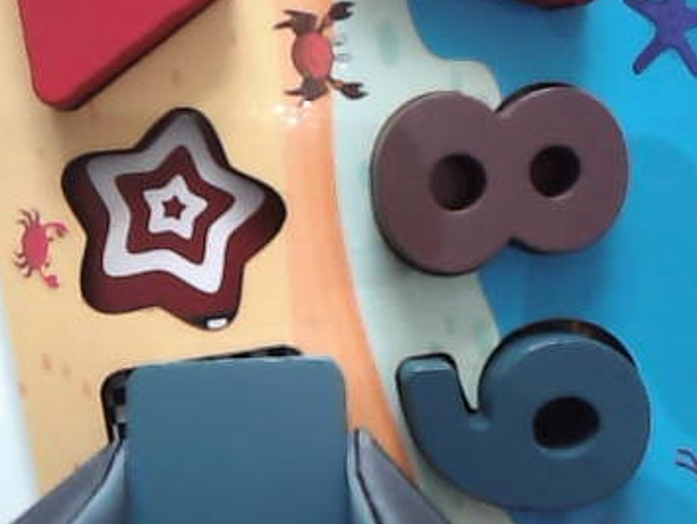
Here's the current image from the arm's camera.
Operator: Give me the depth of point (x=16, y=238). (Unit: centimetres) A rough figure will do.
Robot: 14 centimeters
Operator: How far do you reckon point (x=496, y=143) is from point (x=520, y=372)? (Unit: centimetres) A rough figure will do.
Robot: 4 centimeters
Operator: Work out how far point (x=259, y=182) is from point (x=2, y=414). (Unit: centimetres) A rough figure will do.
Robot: 6 centimeters
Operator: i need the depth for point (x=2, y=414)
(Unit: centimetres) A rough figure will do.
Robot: 14 centimeters
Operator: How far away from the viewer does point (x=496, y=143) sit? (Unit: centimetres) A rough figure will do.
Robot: 14 centimeters
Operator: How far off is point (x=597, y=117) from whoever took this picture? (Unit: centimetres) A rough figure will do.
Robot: 14 centimeters
